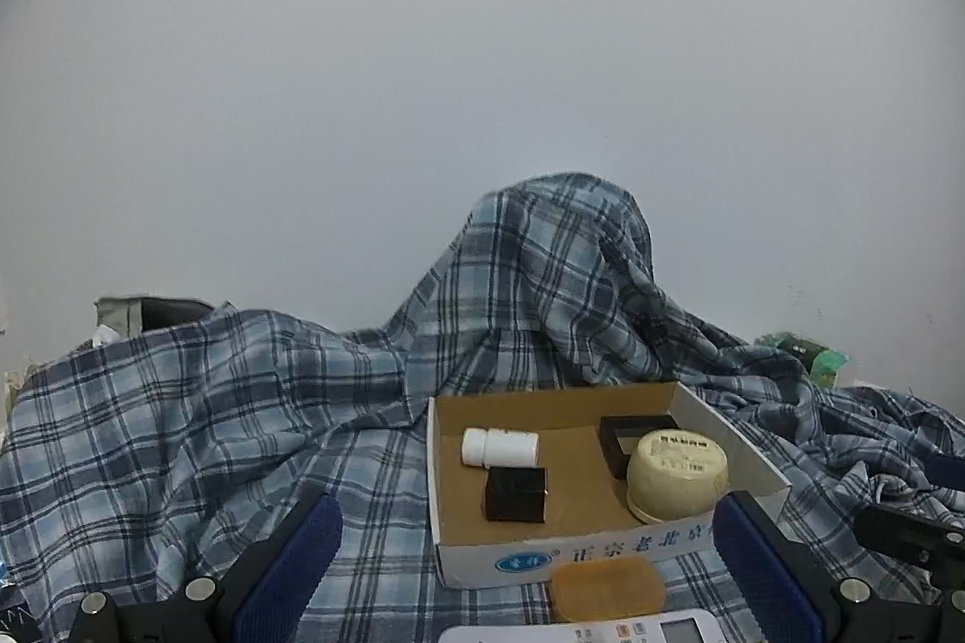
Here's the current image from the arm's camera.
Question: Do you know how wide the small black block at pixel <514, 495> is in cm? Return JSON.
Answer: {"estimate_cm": 4.0}

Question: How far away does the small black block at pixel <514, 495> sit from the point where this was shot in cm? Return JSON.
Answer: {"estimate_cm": 28.6}

